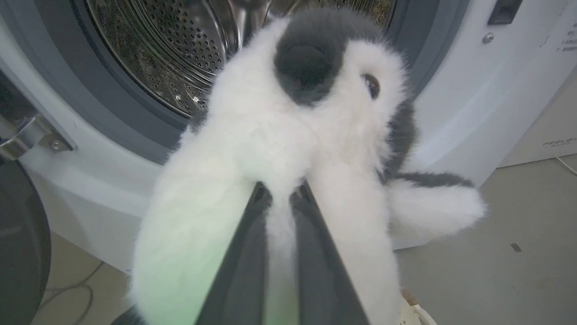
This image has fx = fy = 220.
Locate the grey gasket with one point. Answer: x=90, y=99
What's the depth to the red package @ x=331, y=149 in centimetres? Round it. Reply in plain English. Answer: There isn't a red package in this view.
